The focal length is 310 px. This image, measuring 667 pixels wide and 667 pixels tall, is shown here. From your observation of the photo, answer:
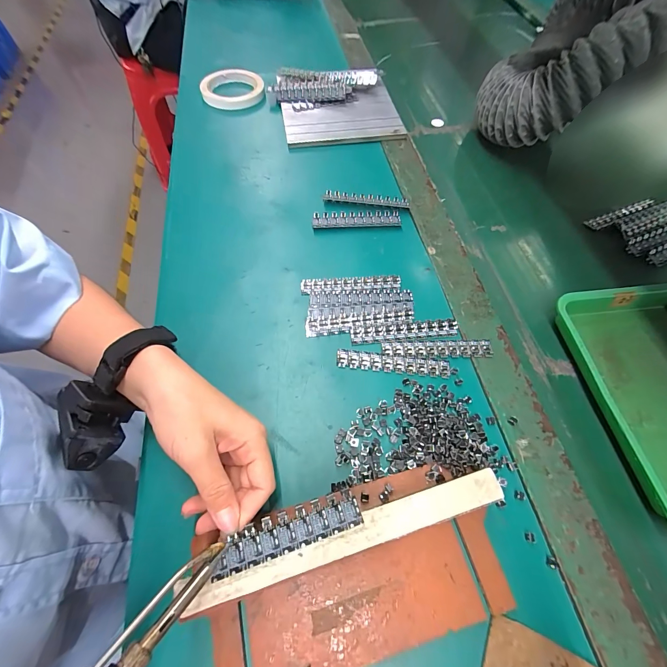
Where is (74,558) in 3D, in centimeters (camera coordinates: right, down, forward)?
(-17.5, 15.3, 21.4)

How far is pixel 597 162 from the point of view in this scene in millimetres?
531

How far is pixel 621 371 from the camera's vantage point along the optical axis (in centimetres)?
31.0

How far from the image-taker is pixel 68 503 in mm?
208

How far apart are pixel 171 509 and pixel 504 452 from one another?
26.9 centimetres

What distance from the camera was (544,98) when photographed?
0.387 meters

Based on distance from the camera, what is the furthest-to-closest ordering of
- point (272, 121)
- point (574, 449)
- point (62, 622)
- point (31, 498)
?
point (272, 121), point (574, 449), point (62, 622), point (31, 498)

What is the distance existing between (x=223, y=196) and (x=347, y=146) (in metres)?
0.201

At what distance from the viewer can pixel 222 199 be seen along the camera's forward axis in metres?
0.411

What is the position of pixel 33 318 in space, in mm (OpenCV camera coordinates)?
(-234, -12, 246)

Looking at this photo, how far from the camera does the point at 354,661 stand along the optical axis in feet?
0.655

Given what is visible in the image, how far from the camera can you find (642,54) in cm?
34.4

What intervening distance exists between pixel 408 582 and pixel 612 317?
334mm

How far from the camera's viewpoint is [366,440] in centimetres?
26.7

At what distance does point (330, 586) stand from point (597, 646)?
182 mm

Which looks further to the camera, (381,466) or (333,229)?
(333,229)

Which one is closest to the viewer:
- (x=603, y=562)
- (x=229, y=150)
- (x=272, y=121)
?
(x=603, y=562)

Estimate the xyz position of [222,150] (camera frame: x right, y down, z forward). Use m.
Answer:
(-0.158, -0.261, 0.449)

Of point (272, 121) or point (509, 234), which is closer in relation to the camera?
point (509, 234)

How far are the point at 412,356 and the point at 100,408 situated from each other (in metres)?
0.257

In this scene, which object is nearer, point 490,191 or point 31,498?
point 31,498

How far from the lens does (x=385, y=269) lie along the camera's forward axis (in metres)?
0.355

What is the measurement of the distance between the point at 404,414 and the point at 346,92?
519mm
